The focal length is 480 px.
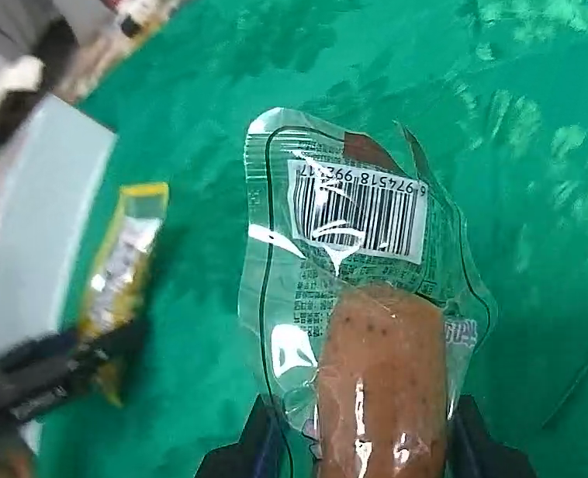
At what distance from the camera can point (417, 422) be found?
0.315ft

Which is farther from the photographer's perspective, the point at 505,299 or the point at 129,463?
the point at 129,463

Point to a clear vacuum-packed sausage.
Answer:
[379,415]

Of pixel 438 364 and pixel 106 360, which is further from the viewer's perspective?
pixel 106 360

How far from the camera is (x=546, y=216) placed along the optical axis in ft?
0.538

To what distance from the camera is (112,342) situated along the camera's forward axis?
285mm

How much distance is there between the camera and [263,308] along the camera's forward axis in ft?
0.376

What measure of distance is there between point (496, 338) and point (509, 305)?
1.3 cm

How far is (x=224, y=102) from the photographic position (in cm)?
37.8

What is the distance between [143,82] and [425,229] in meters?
0.539

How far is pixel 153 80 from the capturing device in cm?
53.7

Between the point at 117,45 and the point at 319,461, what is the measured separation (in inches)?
50.78

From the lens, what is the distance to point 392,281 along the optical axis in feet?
0.365

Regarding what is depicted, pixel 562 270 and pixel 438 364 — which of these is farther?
pixel 562 270

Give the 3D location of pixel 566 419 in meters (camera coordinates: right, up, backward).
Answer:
(0.088, -0.058, -0.129)

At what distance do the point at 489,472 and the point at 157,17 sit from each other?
113.5 cm

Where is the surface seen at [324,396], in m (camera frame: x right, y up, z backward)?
(0.006, -0.035, -0.102)

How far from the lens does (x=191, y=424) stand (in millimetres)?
247
